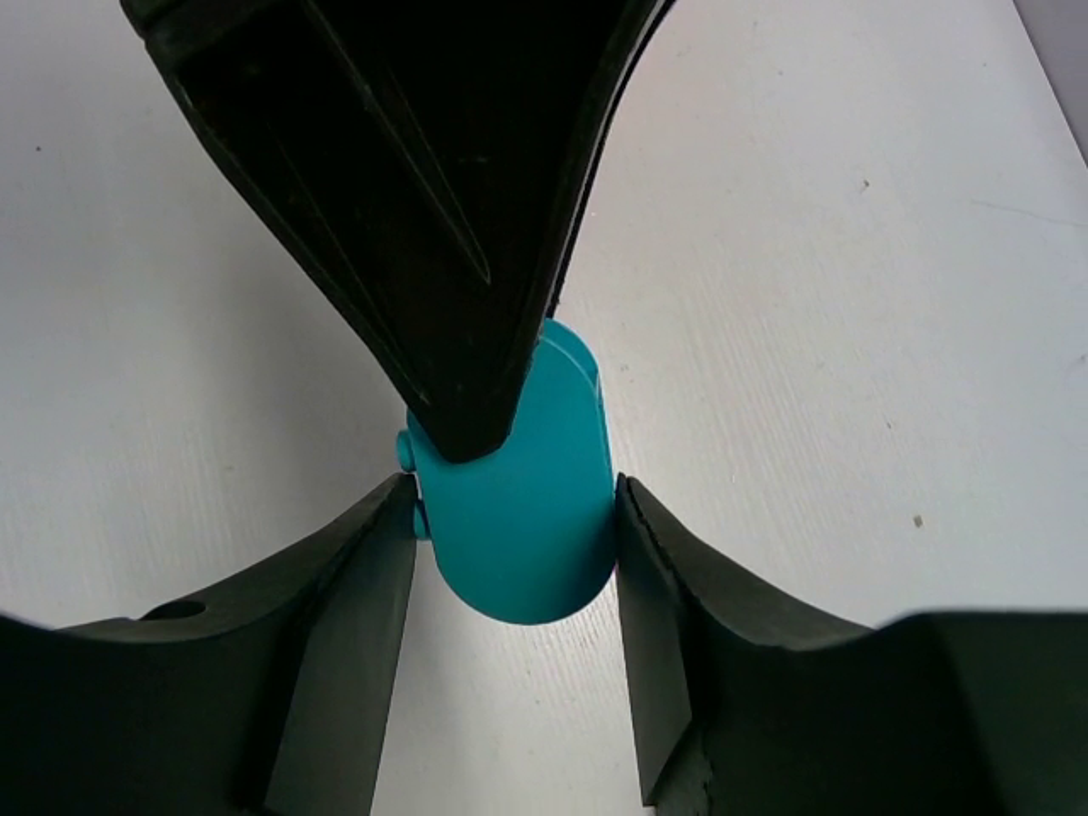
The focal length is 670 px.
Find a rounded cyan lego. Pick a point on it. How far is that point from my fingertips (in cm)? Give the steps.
Where the fingertips would meet: at (516, 492), depth: about 14.9 cm
Rounded cyan lego: at (517, 502), depth: about 13.6 cm
Forward = object depth - fingertip depth = 13.6 - 14.9 = -1.3 cm
Right of the fingertips: about 0.1 cm
Down from the fingertips: about 0.1 cm
Straight-line distance = sqrt(forward^2 + right^2 + down^2) = sqrt((-1.3)^2 + 0.1^2 + 0.1^2) = 1.3 cm
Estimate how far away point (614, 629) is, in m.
0.34
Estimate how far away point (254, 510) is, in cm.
31.8
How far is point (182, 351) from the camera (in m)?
0.33
